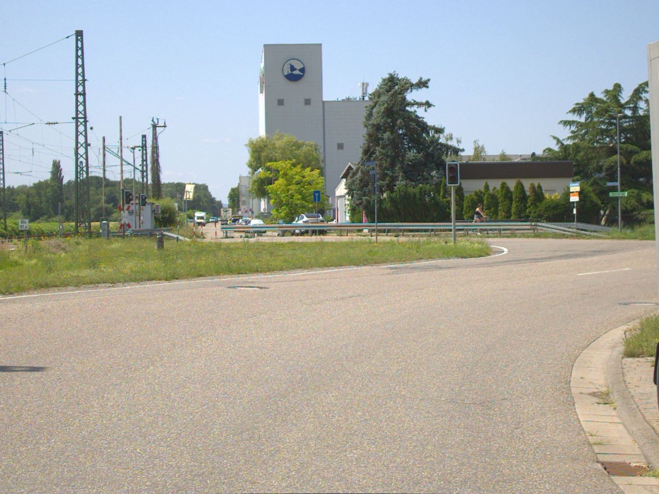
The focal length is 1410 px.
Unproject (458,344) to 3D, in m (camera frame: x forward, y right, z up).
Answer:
(15.42, 1.40, -1.06)

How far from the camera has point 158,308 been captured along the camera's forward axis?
65.6ft

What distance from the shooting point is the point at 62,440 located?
925cm

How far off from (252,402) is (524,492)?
12.0ft

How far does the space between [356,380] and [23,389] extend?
2.83 meters

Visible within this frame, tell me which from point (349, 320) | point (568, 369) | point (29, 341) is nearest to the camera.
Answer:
point (568, 369)

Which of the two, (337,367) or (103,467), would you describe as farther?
(337,367)

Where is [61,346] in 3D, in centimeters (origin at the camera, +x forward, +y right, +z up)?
(1483, -281, -104)

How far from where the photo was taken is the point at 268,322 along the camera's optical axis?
1789 centimetres

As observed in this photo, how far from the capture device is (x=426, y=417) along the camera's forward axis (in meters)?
10.3

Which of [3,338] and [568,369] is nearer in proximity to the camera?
[568,369]

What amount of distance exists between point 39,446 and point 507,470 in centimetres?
295

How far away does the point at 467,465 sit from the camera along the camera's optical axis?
8452 mm

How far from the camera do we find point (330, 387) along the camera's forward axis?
11845 millimetres

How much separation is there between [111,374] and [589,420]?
4.58 m

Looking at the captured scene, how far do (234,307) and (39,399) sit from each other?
934 centimetres

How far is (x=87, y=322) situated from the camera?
17823mm

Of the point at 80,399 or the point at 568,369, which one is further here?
the point at 568,369

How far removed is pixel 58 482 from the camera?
7.80 metres

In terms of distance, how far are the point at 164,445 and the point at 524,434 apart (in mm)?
2447

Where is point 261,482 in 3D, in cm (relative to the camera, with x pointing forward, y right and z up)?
(786, -38, -130)

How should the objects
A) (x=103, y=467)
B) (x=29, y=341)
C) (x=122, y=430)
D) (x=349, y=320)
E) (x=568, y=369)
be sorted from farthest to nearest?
(x=349, y=320) → (x=29, y=341) → (x=568, y=369) → (x=122, y=430) → (x=103, y=467)

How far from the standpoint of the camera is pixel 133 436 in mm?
9326
